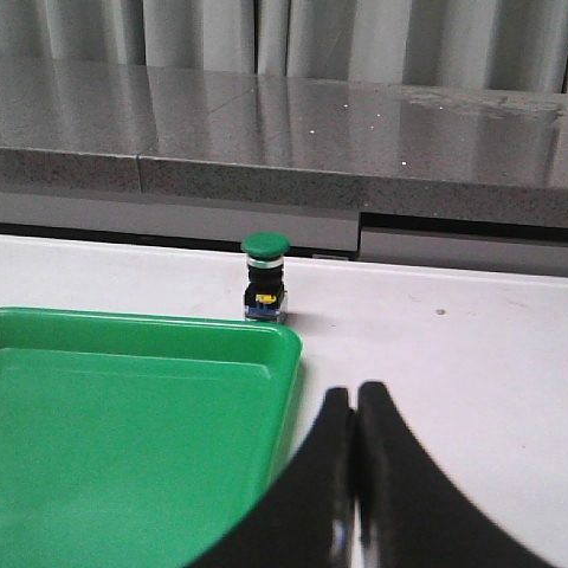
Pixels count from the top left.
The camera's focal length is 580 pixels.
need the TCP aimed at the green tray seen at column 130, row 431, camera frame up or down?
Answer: Down.
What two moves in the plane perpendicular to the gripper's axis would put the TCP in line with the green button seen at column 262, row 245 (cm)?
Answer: Move 7 cm to the left and 7 cm down.
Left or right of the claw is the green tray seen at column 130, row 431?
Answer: Left for the green tray seen at column 130, row 431.
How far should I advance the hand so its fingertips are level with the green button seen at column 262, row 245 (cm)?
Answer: 34 cm along the approach axis.
